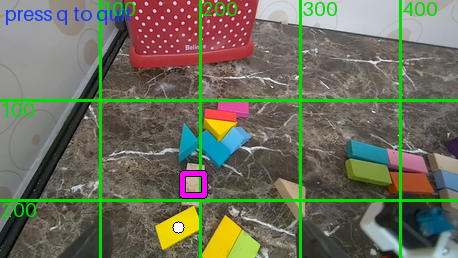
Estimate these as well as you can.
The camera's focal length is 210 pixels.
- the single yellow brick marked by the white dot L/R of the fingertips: Left.
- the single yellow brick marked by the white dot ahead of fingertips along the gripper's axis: 5.3 in.
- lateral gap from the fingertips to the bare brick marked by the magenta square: Left by 0.4 in.
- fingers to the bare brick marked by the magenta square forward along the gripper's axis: 7.2 in.
